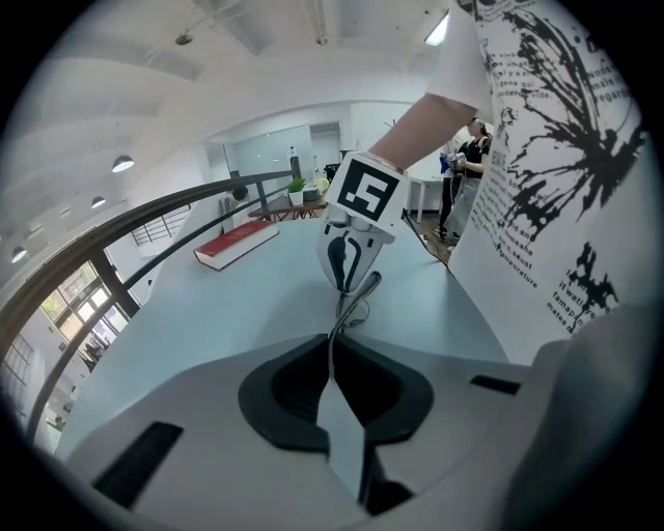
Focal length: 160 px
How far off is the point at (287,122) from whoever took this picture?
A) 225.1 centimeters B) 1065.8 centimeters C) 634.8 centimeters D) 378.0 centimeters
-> D
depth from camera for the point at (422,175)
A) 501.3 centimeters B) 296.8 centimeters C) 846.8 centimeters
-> B
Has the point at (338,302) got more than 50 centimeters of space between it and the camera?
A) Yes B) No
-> B
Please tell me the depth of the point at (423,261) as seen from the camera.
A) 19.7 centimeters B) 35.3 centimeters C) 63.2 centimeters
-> B
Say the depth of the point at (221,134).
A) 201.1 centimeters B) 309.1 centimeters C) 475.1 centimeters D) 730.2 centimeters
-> B
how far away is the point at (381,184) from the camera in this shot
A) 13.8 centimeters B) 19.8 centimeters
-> A
